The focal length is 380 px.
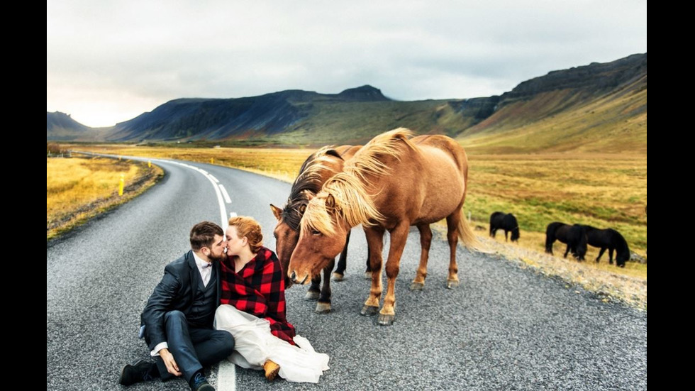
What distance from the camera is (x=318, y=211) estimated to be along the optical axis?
3.75 m

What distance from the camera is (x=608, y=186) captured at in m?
43.3

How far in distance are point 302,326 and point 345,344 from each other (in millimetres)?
639

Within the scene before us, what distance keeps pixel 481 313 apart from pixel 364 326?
1.45 metres

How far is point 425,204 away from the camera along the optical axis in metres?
5.09

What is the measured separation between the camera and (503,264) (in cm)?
671

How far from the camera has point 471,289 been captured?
213 inches

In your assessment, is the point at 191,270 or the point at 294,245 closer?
the point at 191,270

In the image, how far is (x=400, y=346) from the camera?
3.71 m

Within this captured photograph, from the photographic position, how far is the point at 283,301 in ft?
11.8

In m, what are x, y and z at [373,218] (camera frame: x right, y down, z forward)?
(0.30, 0.27, 4.43)

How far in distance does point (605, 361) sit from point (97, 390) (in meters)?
4.29

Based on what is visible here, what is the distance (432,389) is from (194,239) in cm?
230

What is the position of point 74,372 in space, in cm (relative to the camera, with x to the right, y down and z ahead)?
(-225, 146, 313)

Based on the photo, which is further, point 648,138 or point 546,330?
point 546,330

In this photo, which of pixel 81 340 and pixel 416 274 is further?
pixel 416 274

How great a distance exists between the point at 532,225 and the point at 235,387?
2665cm

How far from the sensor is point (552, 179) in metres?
50.3

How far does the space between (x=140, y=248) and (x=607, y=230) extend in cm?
1742

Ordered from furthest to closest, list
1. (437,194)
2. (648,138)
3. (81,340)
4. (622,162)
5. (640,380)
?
1. (622,162)
2. (437,194)
3. (81,340)
4. (640,380)
5. (648,138)

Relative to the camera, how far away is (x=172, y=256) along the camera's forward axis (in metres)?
6.77

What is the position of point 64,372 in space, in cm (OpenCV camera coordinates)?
(-234, 146, 314)

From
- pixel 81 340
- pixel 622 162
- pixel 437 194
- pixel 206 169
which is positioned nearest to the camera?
pixel 81 340
